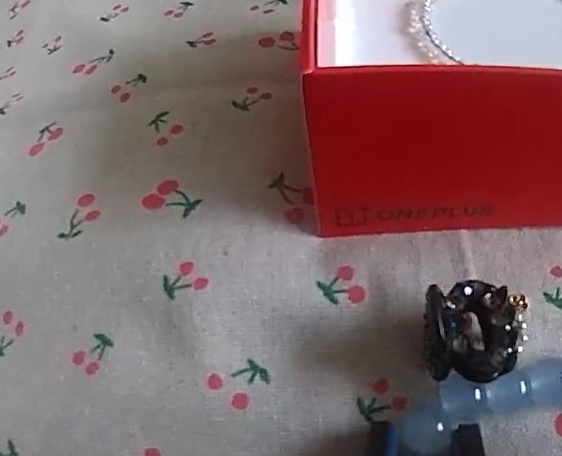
how far is pixel (184, 136) from pixel (31, 16) in real life
Answer in centimeters.
Answer:
I get 15.1 centimeters.
How far is pixel (435, 19) from where the picture was taken? Answer in centimeters.
Answer:
13.6 centimeters or so.
Work out how far pixel (252, 13) is from the camera's viewpoint. Answer in centimeters.
Answer:
Around 20.3 centimeters.
Need the farther of pixel (438, 300) and pixel (65, 180) from the camera.
Answer:
Pixel (65, 180) is deeper.
What's the distance between pixel (252, 13) and pixel (134, 171)? Answer in centimeters.
Answer:
About 8.4 centimeters, straight-line.
Check whether the distance from the camera to pixel (184, 136) exceeds 7 centimeters. (Y/N)
Answer:
Y
Next: pixel (134, 171) or pixel (31, 16), which is closer to the camera?
Answer:
pixel (134, 171)
Estimate how far pixel (435, 19) lies from pixel (438, 300) in the physical scene. Answer in centimeters.
Answer:
Around 7.8 centimeters.
